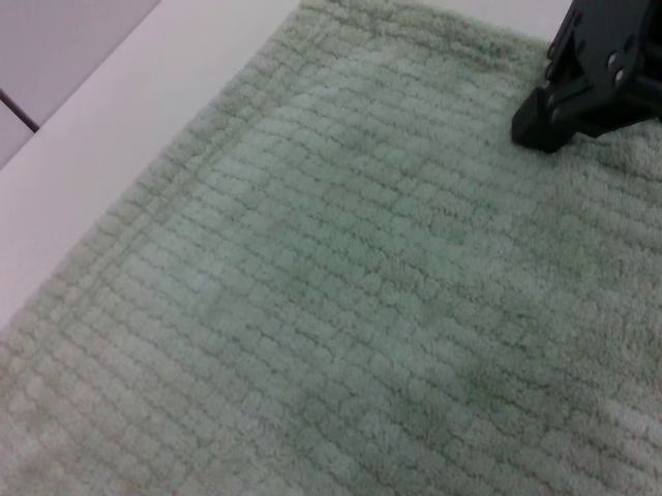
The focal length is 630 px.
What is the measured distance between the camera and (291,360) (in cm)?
23.3

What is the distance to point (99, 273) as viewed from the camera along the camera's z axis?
27.8cm

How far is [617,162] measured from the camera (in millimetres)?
238

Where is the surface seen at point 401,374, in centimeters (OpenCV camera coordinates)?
(2.7, 4.3, 22.0)

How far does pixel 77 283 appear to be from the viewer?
278mm

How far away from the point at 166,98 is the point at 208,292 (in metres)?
0.121

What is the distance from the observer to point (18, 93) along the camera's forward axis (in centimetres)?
32.5

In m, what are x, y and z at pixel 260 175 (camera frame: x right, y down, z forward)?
(-0.028, -0.034, 0.281)

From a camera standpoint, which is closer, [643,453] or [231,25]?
[643,453]

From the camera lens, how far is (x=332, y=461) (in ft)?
0.696

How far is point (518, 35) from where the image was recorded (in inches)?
11.00

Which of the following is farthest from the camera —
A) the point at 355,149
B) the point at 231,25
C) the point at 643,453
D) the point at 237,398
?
the point at 231,25

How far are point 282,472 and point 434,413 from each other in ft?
0.181

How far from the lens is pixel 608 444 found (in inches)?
7.66

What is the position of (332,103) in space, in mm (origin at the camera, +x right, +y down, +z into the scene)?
(4, -68, 291)

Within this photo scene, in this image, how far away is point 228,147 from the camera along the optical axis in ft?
0.968

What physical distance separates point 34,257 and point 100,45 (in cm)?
12.8

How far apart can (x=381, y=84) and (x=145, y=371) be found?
16.2 centimetres

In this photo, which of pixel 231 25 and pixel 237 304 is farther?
pixel 231 25

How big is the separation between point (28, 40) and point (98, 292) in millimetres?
139

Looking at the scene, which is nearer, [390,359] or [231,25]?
[390,359]

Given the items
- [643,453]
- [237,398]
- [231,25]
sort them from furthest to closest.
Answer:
[231,25] > [237,398] > [643,453]

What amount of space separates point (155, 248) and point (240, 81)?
0.097 metres
